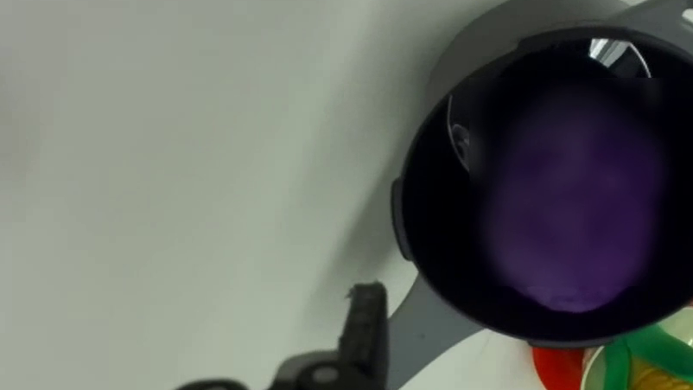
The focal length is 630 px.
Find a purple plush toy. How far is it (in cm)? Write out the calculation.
Position in the image: (578, 178)
Edges: (545, 306), (602, 98)
Size in the image = sqrt((602 - 545)**2 + (306 - 98)**2) = 216 px
Physical size ~ 7.6 cm
Distance from the camera = focal length * physical size / size in the image = 630 * 7.6 / 216 = 22.2 cm
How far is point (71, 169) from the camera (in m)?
0.30
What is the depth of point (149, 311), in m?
0.33
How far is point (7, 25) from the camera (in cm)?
26.9
